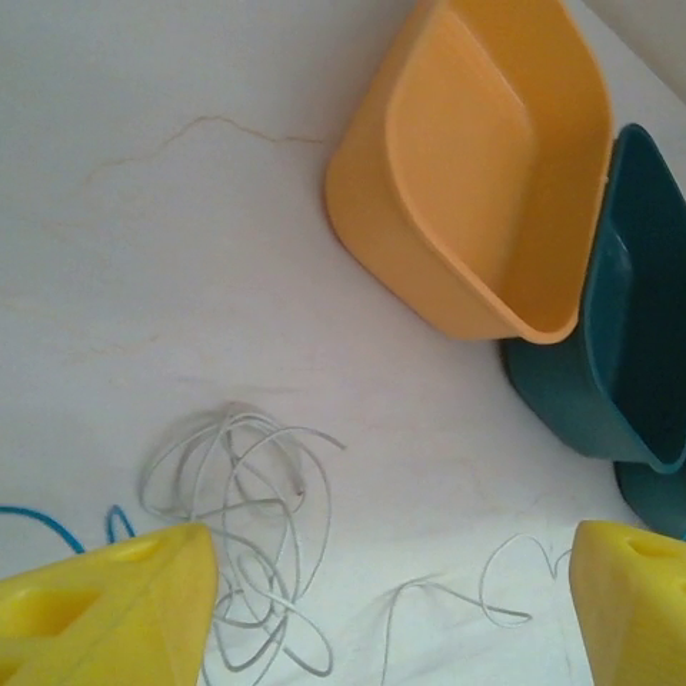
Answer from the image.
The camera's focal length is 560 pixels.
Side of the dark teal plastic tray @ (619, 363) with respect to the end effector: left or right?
Going by the photo, right.
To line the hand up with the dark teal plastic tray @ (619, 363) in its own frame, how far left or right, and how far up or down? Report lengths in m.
It's 0.192 m right and 0.146 m down in the gripper's frame.
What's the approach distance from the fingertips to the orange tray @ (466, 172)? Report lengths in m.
I'd say 0.315 m.
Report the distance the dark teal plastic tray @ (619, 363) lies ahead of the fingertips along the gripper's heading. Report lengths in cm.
34.5 cm forward.
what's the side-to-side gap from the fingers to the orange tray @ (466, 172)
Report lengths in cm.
5.1 cm right.
